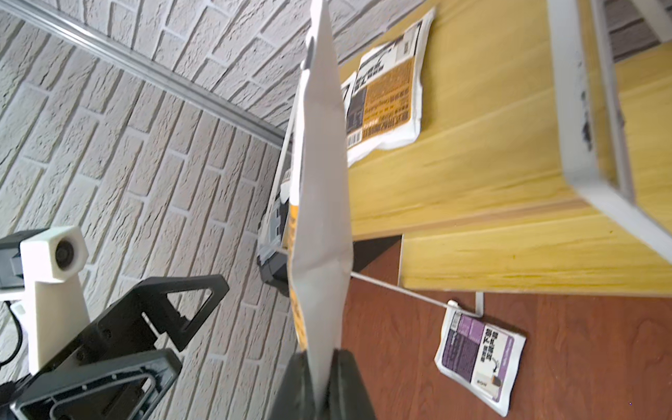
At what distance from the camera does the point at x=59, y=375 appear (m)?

0.205 m

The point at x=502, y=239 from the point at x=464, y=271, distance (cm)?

5.2 cm

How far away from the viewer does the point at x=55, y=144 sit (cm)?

67.5 cm

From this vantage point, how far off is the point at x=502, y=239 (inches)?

14.4 in

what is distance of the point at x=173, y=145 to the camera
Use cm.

80.4 cm

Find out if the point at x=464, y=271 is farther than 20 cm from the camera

yes

